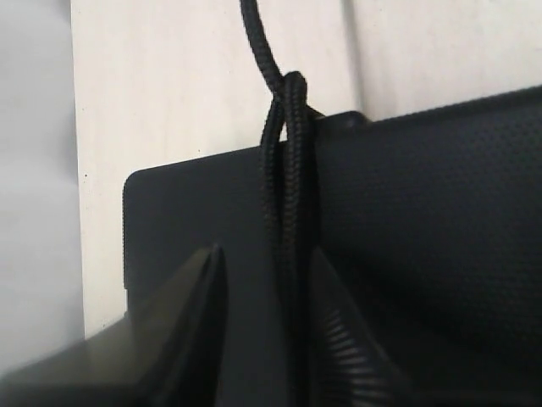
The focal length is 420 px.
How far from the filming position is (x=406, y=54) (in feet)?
0.566

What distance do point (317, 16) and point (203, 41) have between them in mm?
95

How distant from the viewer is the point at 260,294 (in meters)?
0.147

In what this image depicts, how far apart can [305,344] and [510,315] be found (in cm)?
5.7

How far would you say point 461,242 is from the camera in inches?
3.95

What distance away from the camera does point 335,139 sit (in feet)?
0.413

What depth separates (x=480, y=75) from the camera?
153mm

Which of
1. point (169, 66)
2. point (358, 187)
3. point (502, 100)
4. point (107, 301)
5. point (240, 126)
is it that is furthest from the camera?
point (107, 301)

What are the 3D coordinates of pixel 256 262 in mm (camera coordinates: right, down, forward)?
(-5, 28, 149)

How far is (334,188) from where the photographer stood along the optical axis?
12.6 centimetres

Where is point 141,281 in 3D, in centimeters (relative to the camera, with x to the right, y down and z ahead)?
(-6.3, 4.8, 20.6)

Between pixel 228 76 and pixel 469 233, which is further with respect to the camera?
pixel 228 76

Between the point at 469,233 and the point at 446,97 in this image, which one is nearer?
the point at 469,233

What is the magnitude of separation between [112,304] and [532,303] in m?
0.340

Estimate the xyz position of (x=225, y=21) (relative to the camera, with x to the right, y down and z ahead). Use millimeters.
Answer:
(-27, -100, 259)

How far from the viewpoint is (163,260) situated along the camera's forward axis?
0.193 meters

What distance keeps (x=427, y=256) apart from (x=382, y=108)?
0.090m

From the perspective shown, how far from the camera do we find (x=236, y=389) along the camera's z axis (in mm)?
155

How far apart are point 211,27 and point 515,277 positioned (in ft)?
0.762

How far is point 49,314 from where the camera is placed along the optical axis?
15.34 inches

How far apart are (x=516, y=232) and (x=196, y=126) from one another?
0.716ft

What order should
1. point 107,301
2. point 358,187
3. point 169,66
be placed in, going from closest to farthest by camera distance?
point 358,187
point 169,66
point 107,301

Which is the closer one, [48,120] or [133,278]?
[133,278]
